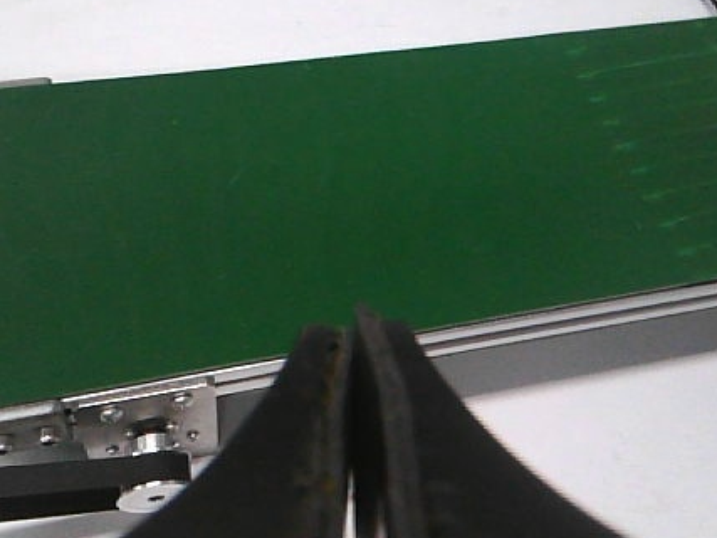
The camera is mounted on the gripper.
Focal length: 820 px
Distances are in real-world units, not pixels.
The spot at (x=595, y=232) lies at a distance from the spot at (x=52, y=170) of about 0.227m.
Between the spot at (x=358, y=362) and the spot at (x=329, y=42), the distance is 0.405m.
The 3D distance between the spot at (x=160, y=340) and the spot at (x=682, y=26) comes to 0.306m.
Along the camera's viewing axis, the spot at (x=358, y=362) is 0.113m out.
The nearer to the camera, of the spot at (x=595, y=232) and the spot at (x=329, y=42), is the spot at (x=595, y=232).
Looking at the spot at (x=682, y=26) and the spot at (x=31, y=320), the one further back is the spot at (x=682, y=26).
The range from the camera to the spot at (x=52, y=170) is 0.339m.
